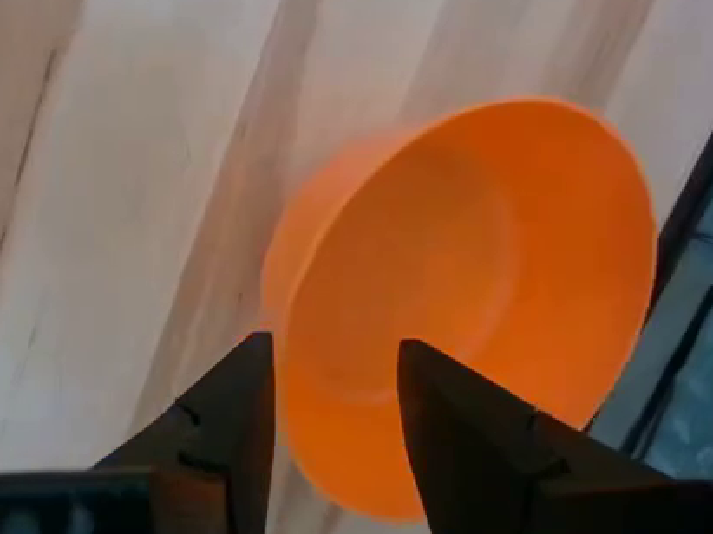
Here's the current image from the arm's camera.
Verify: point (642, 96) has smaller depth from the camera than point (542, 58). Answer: No.
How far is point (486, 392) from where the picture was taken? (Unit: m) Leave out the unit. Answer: 0.083
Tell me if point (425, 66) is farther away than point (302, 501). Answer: No.
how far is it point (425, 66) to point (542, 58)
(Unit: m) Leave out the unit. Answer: 0.050
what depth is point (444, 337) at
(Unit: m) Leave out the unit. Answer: 0.202
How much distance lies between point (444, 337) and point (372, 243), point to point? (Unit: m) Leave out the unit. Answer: 0.047
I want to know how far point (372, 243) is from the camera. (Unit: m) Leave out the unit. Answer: 0.179
